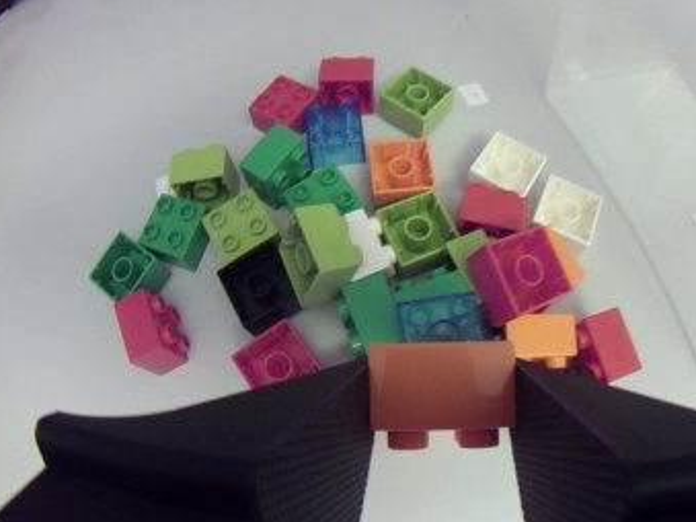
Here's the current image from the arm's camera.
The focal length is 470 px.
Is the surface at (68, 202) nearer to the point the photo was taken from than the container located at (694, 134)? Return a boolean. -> false
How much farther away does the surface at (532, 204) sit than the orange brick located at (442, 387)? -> about 14.7 cm
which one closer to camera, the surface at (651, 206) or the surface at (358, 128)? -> the surface at (651, 206)
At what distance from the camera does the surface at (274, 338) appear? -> about 20.8 cm
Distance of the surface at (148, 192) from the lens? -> about 26.8 cm
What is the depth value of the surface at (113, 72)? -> about 31.8 cm
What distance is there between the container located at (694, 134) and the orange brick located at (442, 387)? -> about 15.9 cm
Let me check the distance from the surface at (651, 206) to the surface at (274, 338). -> about 20.0 cm
